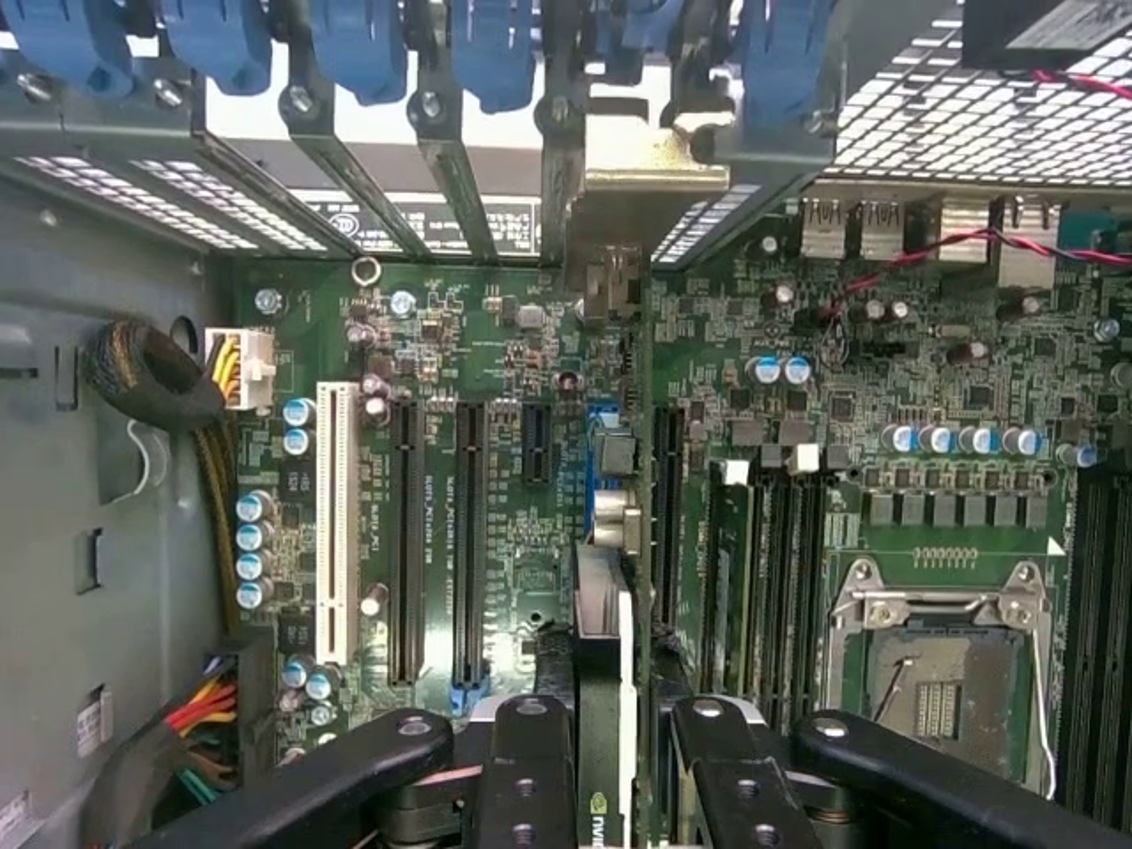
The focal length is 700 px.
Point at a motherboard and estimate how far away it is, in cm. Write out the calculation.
Location: (862, 464)
Edges: (239, 482), (1072, 522)
Size in the image = sqrt((1072 - 239)**2 + (522 - 482)**2) = 834 px
Real size ~ 27.3 cm
Distance = focal length * real size / size in the image = 700 * 27.3 / 834 = 22.9 cm
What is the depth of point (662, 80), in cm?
11.0
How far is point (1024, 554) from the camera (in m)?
0.231
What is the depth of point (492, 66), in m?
0.099
